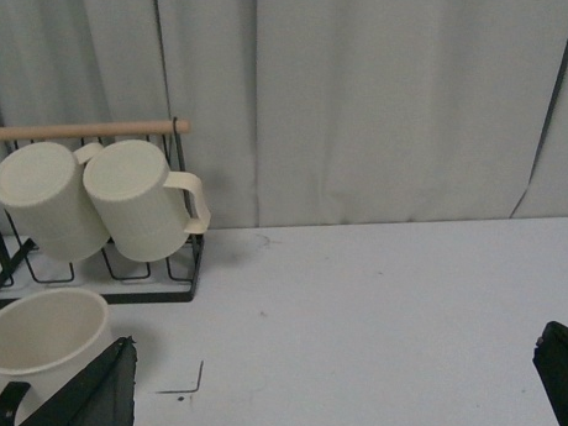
Can you estimate how far the point at (x=296, y=371) is from the cup at (x=42, y=341)? Round it.
Close to 22 centimeters.
Tell me the distance between the camera and the point at (x=159, y=387). Round it.
Approximately 42 centimeters.
The cup at (x=42, y=341) or the point at (x=284, y=33): which one is farther away from the camera?
That's the point at (x=284, y=33).
From this vantage point, how far off is the point at (x=59, y=8)? Round it.
About 49 centimeters from the camera.
Guess how far the point at (x=405, y=388) is from the lens. Round it.
42 centimeters.
In this picture, how far from the camera is the point at (x=194, y=145)? Round it.
Roughly 57 centimeters.
Which sits in front relative to the camera, the point at (x=180, y=316) or the point at (x=296, y=371)?
The point at (x=296, y=371) is closer.
